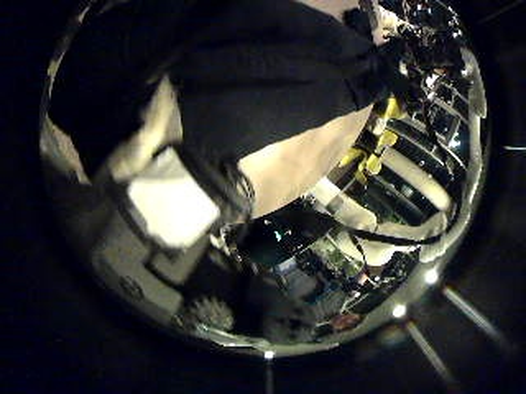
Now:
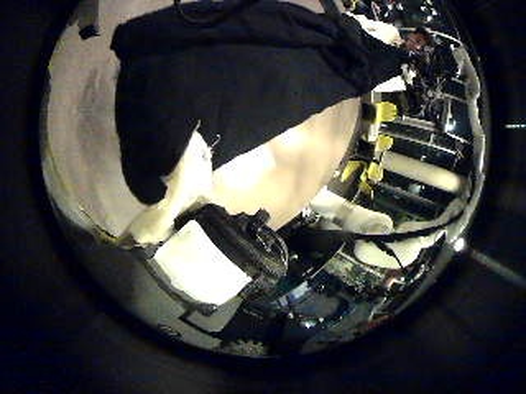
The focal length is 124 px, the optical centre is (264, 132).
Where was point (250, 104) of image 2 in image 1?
[278, 112]
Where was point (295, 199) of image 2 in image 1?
[297, 185]
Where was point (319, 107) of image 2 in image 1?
[337, 112]
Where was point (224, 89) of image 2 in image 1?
[257, 99]
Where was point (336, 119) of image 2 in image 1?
[348, 120]
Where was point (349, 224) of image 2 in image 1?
[338, 212]
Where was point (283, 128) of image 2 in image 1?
[302, 131]
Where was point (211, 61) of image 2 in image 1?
[247, 70]
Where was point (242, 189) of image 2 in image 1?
[259, 178]
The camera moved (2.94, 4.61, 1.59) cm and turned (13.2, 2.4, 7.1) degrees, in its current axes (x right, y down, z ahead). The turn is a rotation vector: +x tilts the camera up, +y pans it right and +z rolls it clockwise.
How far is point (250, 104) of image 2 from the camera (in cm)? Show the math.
Match in image 1: (278, 112)
Lens distortion: small
Corrected for the turn = (278, 112) rotated by (-13.2, -2.4, -7.1) degrees = (272, 139)
Shift in y = 139 - 104 = 35 px
Pixels from centre = 139 - 132 = 7 px
Depth = (focal length · move down - pixels from centre · move ahead) / shift = (124 · 4.61 - 7 · 1.59) / 35 = (571.64 - 11.13) / 35 = 560.51 / 35 = 16.0 cm
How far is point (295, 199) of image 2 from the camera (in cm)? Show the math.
Match in image 1: (297, 185)
Lens distortion: too large to triangulate
Estimated depth ≈ 27.1 cm
